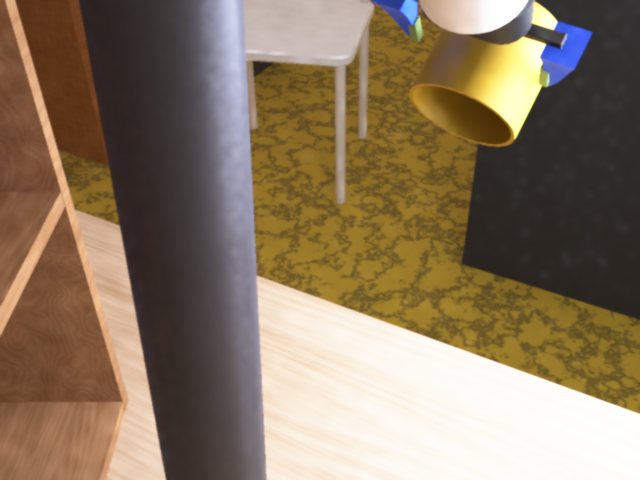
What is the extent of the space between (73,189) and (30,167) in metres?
1.742

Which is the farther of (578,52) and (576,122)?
(576,122)

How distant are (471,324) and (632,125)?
22.54 inches

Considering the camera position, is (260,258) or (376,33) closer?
(260,258)

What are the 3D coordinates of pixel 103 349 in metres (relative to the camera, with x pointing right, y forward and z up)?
(-0.201, 0.668, -0.102)

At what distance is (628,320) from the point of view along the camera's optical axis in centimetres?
171.3

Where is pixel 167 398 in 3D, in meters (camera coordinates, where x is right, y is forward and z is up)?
(-0.066, 0.310, -0.069)

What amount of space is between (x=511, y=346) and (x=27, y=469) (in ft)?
4.018

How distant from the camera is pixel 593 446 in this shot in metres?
0.680

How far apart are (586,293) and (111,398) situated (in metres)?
1.336

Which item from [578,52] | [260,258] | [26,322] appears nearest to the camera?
[578,52]

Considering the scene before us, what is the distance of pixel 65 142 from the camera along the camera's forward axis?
2.338m

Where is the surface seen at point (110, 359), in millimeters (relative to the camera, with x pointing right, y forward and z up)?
(-197, 677, -113)

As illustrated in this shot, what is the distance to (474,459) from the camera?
2.203 feet

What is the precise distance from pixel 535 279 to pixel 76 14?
1.435m

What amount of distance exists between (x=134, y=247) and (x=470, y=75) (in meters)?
0.317

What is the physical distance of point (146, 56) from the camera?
0.717ft

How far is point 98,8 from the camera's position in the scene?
214 mm

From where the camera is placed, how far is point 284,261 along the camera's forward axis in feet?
6.266

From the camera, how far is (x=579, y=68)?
1446 mm

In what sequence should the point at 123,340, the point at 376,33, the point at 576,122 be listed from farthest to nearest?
the point at 376,33 > the point at 576,122 > the point at 123,340

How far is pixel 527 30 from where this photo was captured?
462 millimetres

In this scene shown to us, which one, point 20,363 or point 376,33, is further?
point 376,33
